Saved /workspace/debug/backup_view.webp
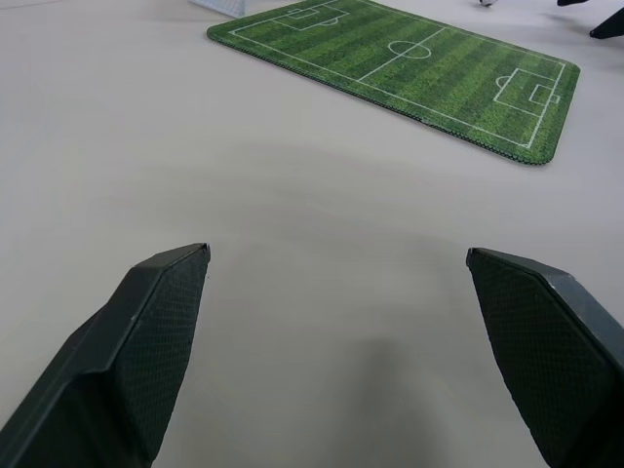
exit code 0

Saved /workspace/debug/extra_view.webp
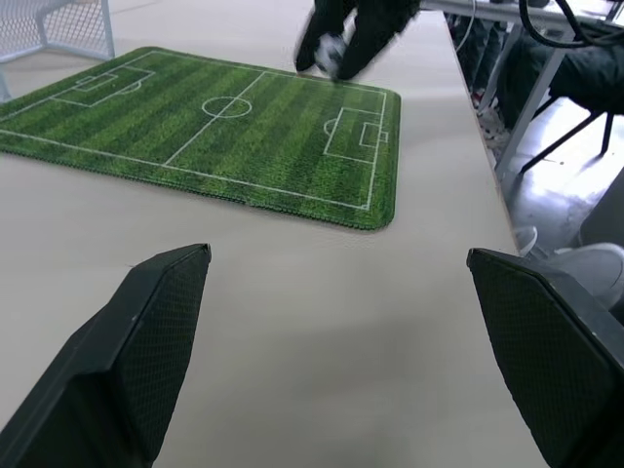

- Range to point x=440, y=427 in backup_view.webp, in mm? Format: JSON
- {"value_mm": 96}
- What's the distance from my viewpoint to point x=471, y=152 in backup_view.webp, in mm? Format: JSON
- {"value_mm": 198}
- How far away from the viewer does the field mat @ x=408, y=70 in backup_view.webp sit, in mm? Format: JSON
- {"value_mm": 260}
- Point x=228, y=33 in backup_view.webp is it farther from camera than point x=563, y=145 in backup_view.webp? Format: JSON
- {"value": true}
